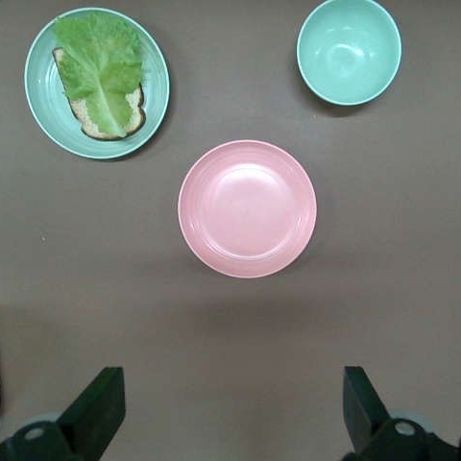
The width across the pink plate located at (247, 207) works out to 19.9 centimeters.
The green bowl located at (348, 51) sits 52.0 centimeters from the camera.
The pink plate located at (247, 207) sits 55.4 centimeters from the camera.
